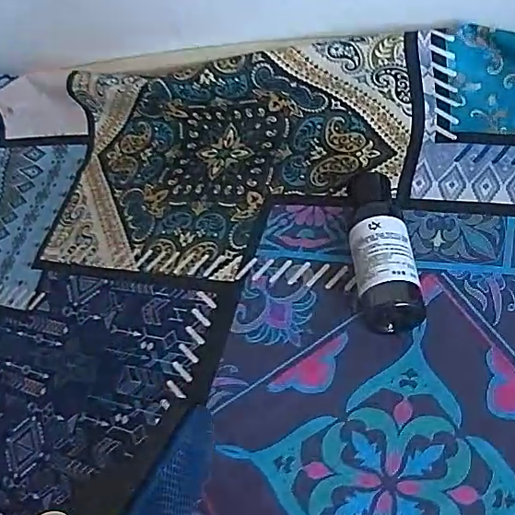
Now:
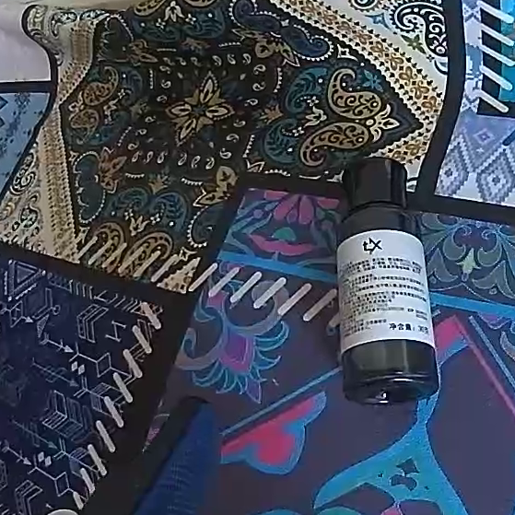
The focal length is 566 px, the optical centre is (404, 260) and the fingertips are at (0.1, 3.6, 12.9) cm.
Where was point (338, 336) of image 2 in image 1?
[355, 289]
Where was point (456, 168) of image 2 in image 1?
[423, 179]
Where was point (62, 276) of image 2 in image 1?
[124, 282]
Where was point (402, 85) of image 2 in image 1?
[379, 126]
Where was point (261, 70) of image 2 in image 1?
[272, 120]
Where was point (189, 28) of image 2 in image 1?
[219, 89]
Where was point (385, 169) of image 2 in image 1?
[376, 179]
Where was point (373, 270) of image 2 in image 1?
[376, 240]
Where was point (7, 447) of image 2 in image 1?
[84, 416]
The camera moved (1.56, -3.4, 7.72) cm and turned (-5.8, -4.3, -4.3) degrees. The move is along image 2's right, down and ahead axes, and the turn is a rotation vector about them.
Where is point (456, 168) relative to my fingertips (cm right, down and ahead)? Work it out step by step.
In image 1: (423, 179)
Lens distortion: small
Without the rotation = (423, 179) rotated by (5.8, 4.3, 4.3) degrees = (475, 122)
Shift in y = 122 − 168 = -46 px
Pixels from centre = 122 − 260 = -138 px
Depth = (focal length × move down − pixels from centre × move ahead) / shift = (566 × (-3.4) − (-138) × 7.72) / (-46) = (-1924.4 − (-1065.36)) / (-46) = -859.04 / (-46) = 18.7 cm
Right of the camera = (x − centre x) × depth / focal length = (456 − 404) × 18.7 / 566 = 1.7 cm
Down from the camera = (y − centre y) × depth / focal length = (168 − 260) × 18.7 / 566 = -3.0 cm
From the fingertips = (right, down, depth) − fingertips = (1.7, -3.0, 18.7) − (0.1, 3.6, 12.9) = (1.6, -6.6, 5.8) cm
Would the fingertips close on that exact spot? no
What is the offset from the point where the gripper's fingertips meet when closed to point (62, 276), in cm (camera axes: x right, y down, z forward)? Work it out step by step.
In image 1: (124, 282)
Lens distortion: too large to triangulate
Depth by eye ≈ 20.3 cm
Right of the camera ≈ -14.2 cm
Down from the camera ≈ 0.7 cm
From the fingertips = (right, down, depth) − fingertips = (-14.2, 0.7, 20.3) − (0.1, 3.6, 12.9) = (-14.3, -2.9, 7.4) cm
Would the fingertips close on that exact spot? no
